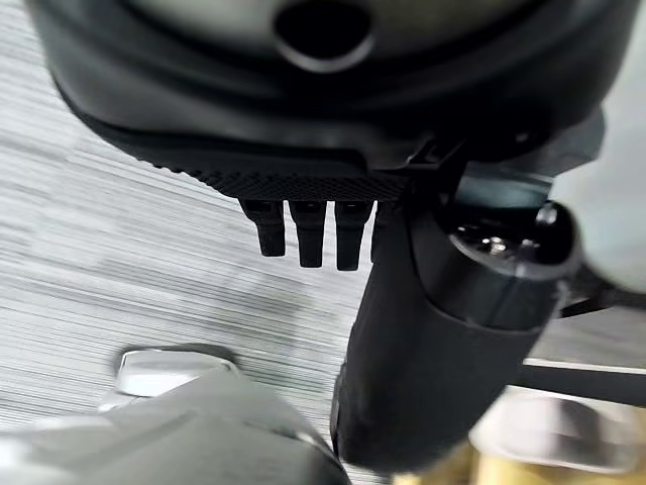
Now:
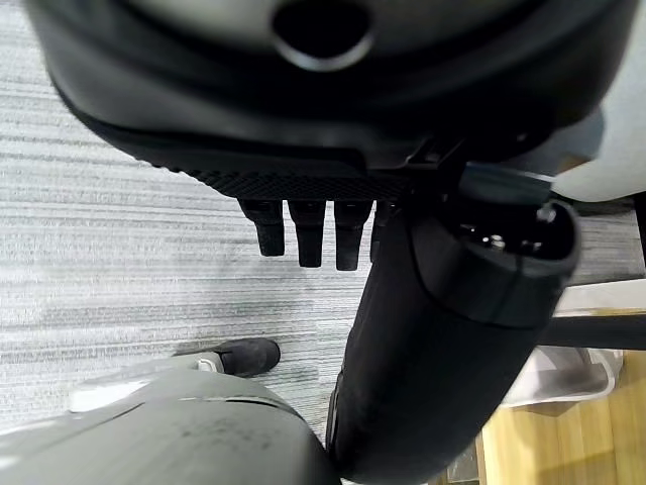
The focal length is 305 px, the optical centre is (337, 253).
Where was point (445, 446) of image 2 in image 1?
on the gripper
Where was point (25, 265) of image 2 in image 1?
[74, 205]
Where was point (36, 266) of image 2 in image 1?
[84, 208]
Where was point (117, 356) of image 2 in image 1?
[129, 311]
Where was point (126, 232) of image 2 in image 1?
[173, 200]
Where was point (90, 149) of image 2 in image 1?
hidden
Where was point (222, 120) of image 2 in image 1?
on the gripper
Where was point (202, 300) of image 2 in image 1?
[222, 280]
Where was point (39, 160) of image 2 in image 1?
hidden
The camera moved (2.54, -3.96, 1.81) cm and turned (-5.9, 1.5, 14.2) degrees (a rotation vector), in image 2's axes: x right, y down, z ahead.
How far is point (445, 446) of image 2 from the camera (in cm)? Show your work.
Match in image 1: it moves with the camera, so can't triangulate
Estimated depth: about 7.8 cm
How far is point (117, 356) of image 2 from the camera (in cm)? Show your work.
Match in image 1: (129, 311)
Lens distortion: small
With the camera's turn undone = (129, 311) rotated by (5.9, -1.5, -14.2) degrees = (139, 330)
Shift in y = 330 - 356 = -26 px
Pixels from centre = 330 - 253 = 77 px
Depth = (focal length * move down - pixels from centre * move ahead) / shift = (305 * (-3.96) - 77 * 1.81) / (-26) = (-1207.8 - 139.37) / (-26) = -1347.17 / (-26) = 51.8 cm
